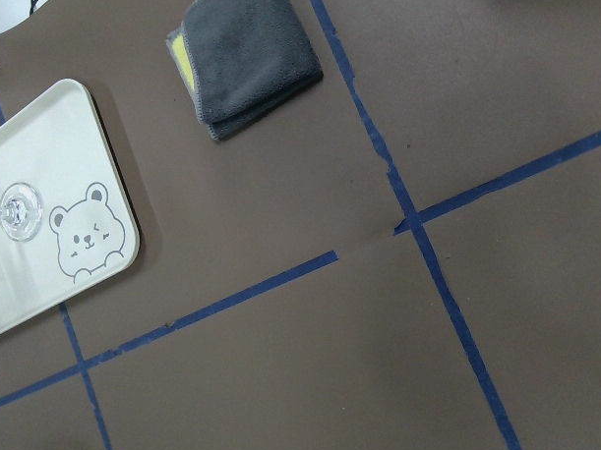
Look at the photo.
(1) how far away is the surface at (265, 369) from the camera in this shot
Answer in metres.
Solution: 0.420 m.
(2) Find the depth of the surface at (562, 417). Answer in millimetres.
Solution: 329 mm.
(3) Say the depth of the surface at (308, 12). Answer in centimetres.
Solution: 40.3 cm.
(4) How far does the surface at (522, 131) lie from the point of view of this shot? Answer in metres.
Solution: 0.339 m.
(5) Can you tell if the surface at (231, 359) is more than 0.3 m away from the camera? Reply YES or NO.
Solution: YES.
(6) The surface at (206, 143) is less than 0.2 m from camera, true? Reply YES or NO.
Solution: NO.
